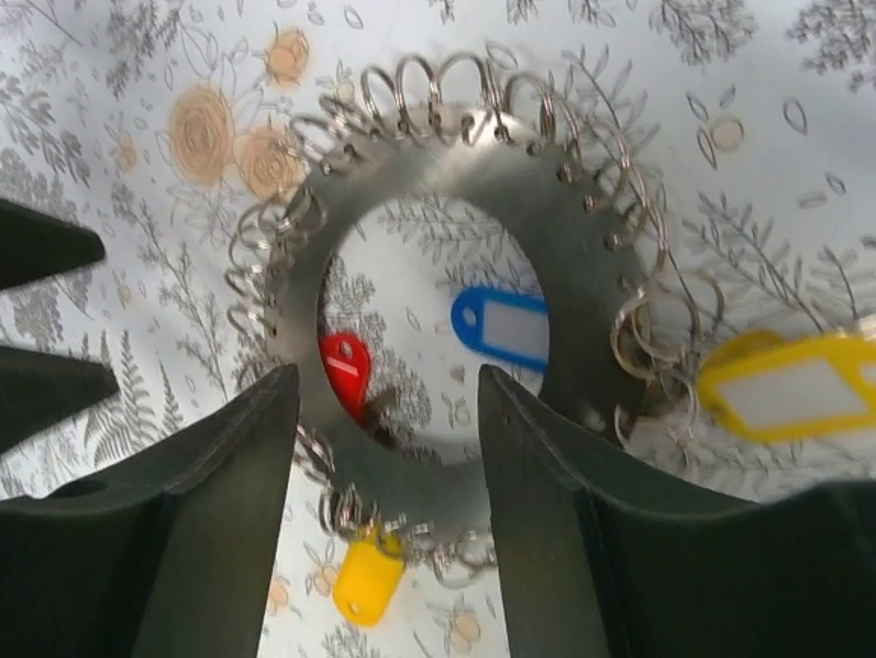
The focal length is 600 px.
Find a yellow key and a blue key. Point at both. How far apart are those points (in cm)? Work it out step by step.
Yellow key: at (785, 387), depth ≈ 14.4 cm
Blue key: at (500, 325), depth ≈ 18.2 cm
Gap in the image plane ≈ 6.4 cm
Depth gap = 18.2 - 14.4 = 3.8 cm
Distance = √(gap in the image plane² + depth gap²) = √(6.4² + 3.8²) = 7.4 cm
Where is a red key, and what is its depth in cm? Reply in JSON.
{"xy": [347, 370], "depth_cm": 21.7}
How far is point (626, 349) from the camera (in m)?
0.160
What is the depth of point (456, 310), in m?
0.189
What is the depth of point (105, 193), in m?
0.286
